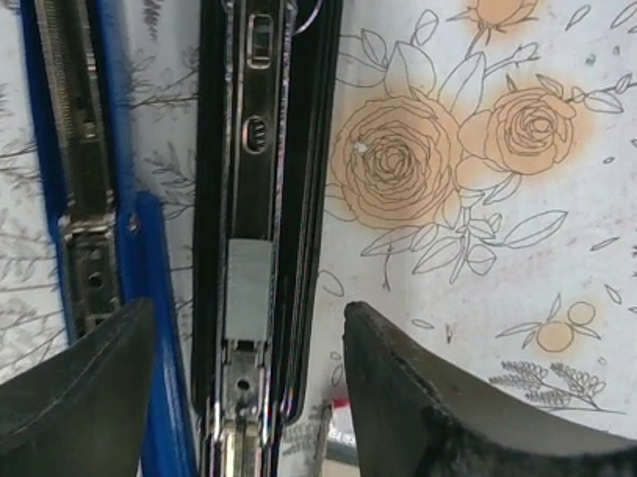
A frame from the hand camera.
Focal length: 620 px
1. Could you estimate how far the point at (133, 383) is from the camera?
Around 0.114 m.
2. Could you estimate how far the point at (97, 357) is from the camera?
Around 0.100 m.
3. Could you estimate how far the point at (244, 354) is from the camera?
Around 0.172 m.
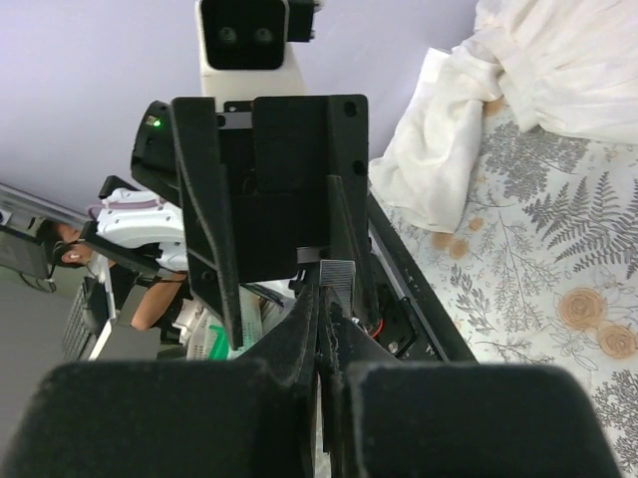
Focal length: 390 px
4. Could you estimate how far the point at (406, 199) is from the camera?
Around 0.615 m.
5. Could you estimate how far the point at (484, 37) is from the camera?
Around 0.577 m.
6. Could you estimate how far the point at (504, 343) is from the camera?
Around 0.401 m.
